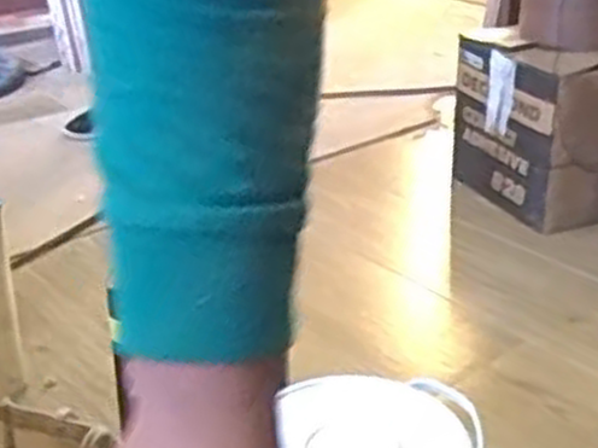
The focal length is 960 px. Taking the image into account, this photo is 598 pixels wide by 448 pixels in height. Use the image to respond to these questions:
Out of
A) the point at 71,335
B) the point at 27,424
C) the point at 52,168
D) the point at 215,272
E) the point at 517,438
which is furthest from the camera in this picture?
the point at 52,168

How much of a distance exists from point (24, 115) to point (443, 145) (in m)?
0.877

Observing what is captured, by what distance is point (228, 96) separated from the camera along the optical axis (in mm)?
346

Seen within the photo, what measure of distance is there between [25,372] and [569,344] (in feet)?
2.267

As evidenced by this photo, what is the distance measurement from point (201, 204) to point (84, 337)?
1050 mm

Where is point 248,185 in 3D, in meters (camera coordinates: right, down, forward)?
(-0.018, -0.014, 0.351)

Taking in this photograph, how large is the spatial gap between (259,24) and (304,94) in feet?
0.119

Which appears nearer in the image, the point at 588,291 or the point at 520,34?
the point at 588,291

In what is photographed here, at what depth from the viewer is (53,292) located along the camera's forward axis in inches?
54.61

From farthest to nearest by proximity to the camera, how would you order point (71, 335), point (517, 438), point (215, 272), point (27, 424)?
point (71, 335) > point (517, 438) > point (27, 424) > point (215, 272)

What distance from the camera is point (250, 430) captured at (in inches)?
14.02

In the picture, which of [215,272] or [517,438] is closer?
[215,272]

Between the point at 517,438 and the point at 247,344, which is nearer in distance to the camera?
the point at 247,344

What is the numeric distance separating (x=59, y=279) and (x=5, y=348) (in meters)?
0.277

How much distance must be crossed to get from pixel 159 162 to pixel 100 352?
3.366 feet

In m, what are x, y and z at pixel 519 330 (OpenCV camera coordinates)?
(0.293, 0.141, 1.275)

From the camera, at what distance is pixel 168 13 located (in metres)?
0.349

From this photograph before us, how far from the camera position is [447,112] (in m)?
2.045

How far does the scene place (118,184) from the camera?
0.365 metres

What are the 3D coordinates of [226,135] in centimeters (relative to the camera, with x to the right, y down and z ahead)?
(-2.6, -3.2, 34.7)

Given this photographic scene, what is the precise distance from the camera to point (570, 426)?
1083 mm

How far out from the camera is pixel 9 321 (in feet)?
3.695

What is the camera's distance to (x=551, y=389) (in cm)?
115.6
